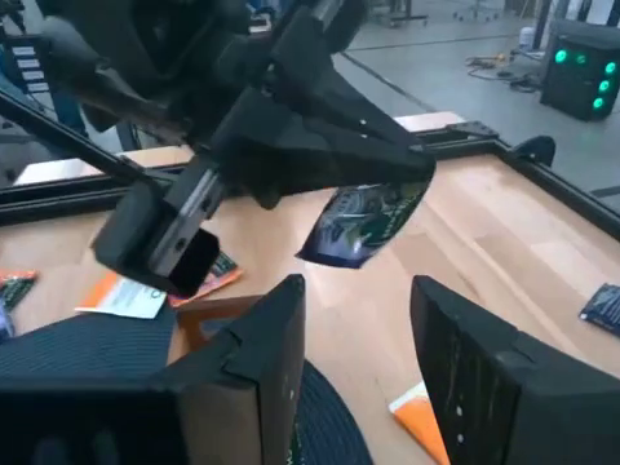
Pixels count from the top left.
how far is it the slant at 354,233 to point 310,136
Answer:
1.6 inches.
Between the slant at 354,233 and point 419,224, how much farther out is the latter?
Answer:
12.7 inches.
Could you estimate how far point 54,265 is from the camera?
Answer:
17.9 inches.
